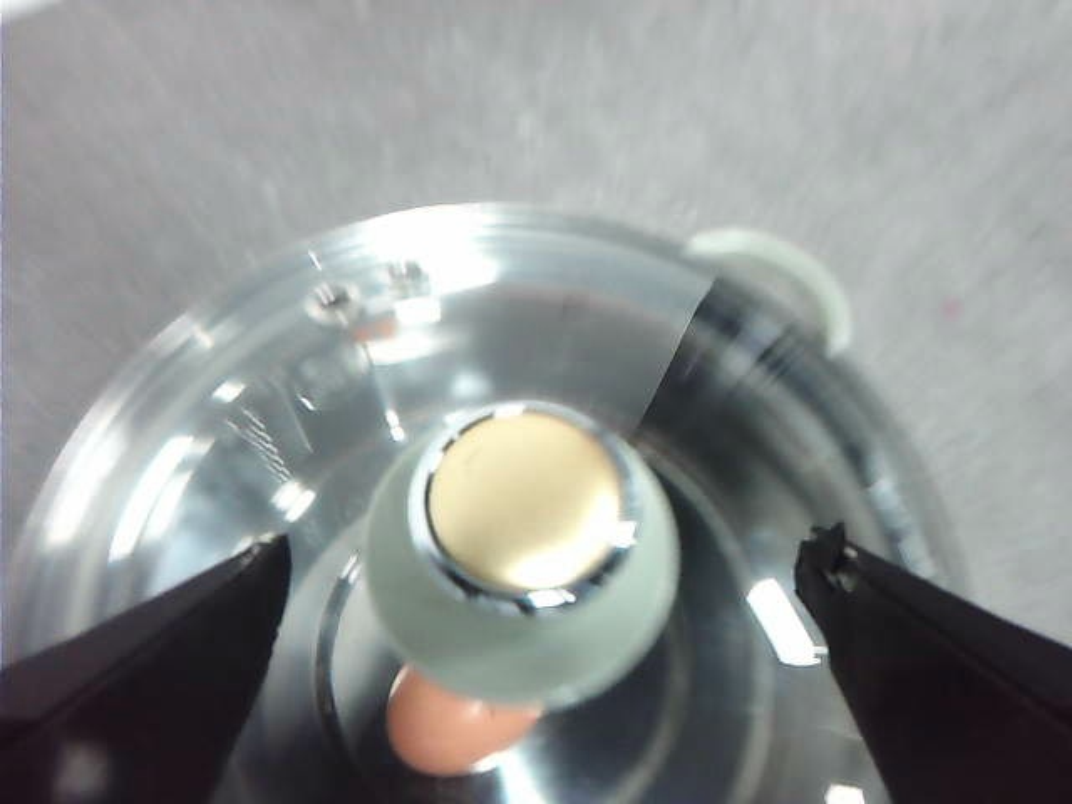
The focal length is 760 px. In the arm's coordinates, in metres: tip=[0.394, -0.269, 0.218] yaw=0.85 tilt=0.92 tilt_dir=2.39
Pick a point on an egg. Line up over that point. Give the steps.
Egg: at (441, 732)
Spot straight below the gripper: (544, 592)
Gap right in the picture ≈ -0.027 m
Gap up in the picture ≈ -0.008 m
Picture right, in the arm's axes = (cos(yaw), sin(yaw)) = (cos(0.85), sin(0.85)) = (0.660, 0.751)
Picture up, in the arm's axes = (-sin(yaw), cos(yaw)) = (-0.751, 0.660)
Move = gap right × picture right + gap up × picture up = -0.027 × (0.660, 0.751) + (-0.008) × (-0.751, 0.660) = (-0.012, -0.026) m
Goal = tip + move = (0.394, -0.269) + (-0.012, -0.026) = (0.382, -0.295) m
Distance to move = √((-0.012)² + (-0.026)²) = 0.029 m
Lined up before moving (within 0.02 m)? 0.029 ≥ 0.02, so no
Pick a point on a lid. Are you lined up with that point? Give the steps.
Lid: at (262, 417)
Spot straight below the gripper: (544, 592)
Gap right in the picture ≈ -0.081 m
Gap up in the picture ≈ 0.068 m
Picture right, in the arm's axes = (cos(yaw), sin(yaw)) = (cos(0.85), sin(0.85)) = (0.660, 0.751)
Picture up, in the arm's axes = (-sin(yaw), cos(yaw)) = (-0.751, 0.660)
Move = gap right × picture right + gap up × picture up = -0.081 × (0.660, 0.751) + 0.068 × (-0.751, 0.660) = (-0.105, -0.016) m
Goal = tip + move = (0.394, -0.269) + (-0.105, -0.016) = (0.289, -0.285) m
Distance to move = √((-0.105)² + (-0.016)²) = 0.106 m
Lined up (within 0.02 m)? 0.106 ≥ 0.02, so no
